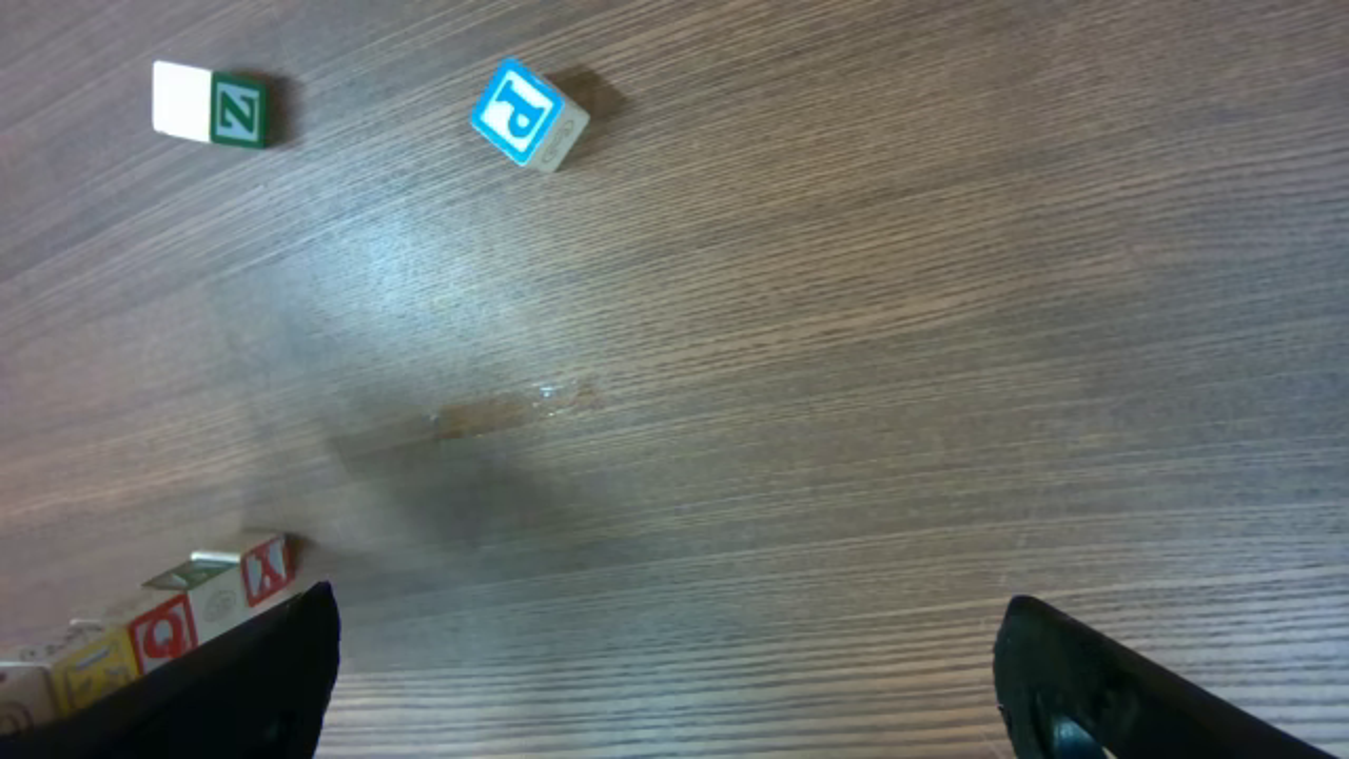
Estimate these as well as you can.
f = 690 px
How wide is the wooden letter cube @ (528, 117) from the gripper's point of view?
Answer:
Around 3.8cm.
Depth estimate for the wooden letter cube @ (528, 117), please.
Answer:
Around 25.8cm.
